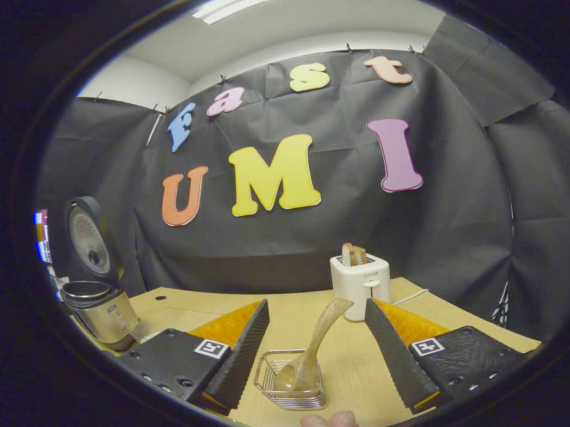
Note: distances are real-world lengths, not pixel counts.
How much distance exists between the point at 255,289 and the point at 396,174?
69.9cm

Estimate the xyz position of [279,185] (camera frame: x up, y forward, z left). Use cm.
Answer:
(11.5, 70.4, 2.1)

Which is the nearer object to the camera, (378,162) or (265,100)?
(378,162)

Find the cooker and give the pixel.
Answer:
(99,305)

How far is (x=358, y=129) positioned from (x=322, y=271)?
601 millimetres

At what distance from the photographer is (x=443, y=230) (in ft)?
1.652

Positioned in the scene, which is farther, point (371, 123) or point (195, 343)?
point (371, 123)

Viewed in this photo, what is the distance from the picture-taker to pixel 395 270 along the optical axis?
0.587 meters

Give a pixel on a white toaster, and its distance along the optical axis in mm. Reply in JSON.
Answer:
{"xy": [360, 279], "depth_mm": 379}

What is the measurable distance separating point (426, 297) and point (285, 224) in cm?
53.3

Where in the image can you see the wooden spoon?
[320,331]

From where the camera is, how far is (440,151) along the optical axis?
1.642ft

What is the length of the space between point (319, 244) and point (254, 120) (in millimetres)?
677

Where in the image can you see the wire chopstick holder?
[268,371]

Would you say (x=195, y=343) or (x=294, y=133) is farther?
(x=294, y=133)

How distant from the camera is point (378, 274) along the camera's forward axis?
0.379m

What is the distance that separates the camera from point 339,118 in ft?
2.157

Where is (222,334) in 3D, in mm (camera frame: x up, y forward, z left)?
(-74, 84, 38)

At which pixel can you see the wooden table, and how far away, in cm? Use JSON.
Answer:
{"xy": [202, 309], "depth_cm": 56.1}

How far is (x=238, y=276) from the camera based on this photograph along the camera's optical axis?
2.367ft

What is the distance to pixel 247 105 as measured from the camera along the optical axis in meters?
0.833

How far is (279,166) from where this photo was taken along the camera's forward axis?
711mm
